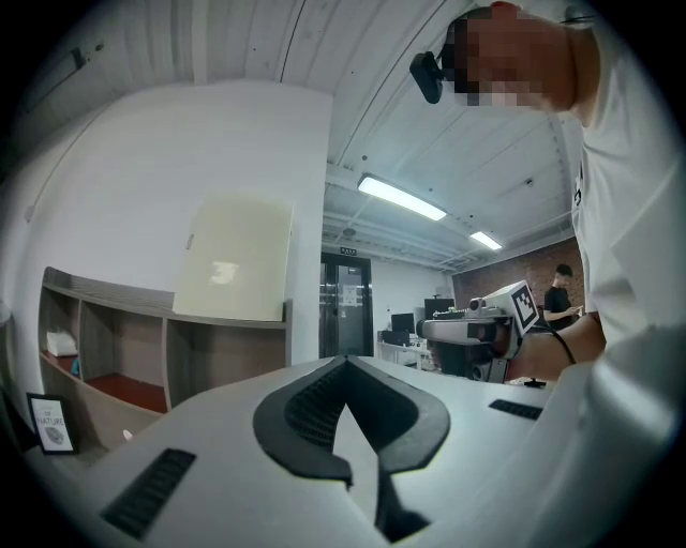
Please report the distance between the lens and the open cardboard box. I can't tell, because I don't see any open cardboard box.
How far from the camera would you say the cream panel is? It's about 32cm away.
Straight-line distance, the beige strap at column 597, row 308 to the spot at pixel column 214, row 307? I can't answer that: there isn't a beige strap in the photo.
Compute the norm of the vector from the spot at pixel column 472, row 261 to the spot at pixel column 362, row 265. Somewhere around 337cm.
